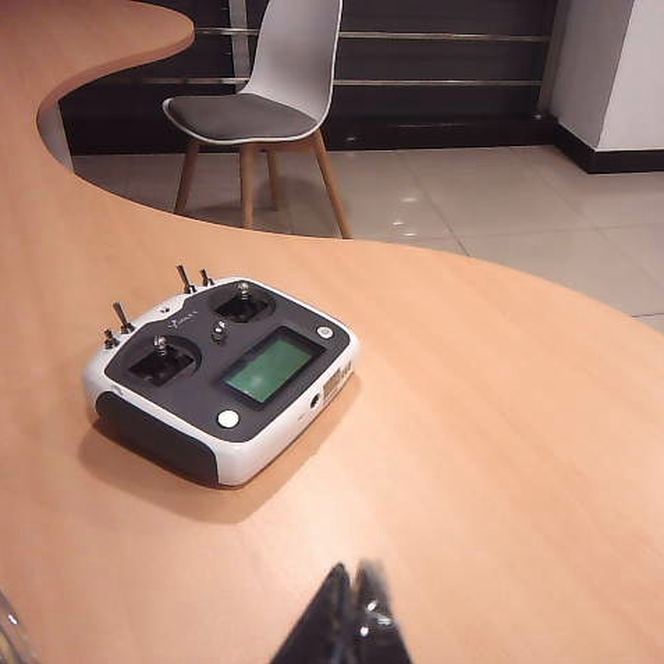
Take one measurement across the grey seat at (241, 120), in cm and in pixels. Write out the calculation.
Actual size ≈ 45.3 cm
Edge pixels: (175, 123), (324, 118)
Size in the image = sqrt((324 - 175)^2 + (123 - 118)^2) = 149 px
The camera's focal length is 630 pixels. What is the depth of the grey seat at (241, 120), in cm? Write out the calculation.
Distance from the camera = focal length * actual size / size in the image = 630 * 45.3 / 149 = 191.5 cm
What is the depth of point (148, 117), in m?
2.89
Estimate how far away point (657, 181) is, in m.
3.10
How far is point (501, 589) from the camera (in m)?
0.39
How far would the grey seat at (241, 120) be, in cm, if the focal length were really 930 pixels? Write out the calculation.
Distance from the camera = focal length * actual size / size in the image = 930 * 45.3 / 149 = 282.7 cm
